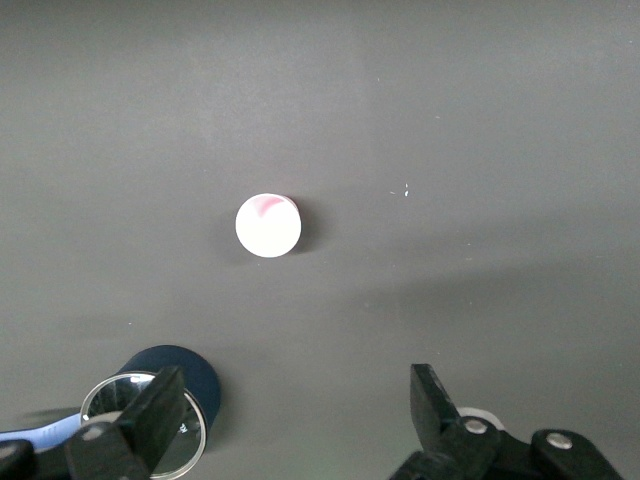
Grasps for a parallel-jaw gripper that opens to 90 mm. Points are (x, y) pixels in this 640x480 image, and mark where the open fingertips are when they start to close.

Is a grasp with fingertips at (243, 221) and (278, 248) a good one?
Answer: No

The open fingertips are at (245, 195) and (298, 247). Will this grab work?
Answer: Yes

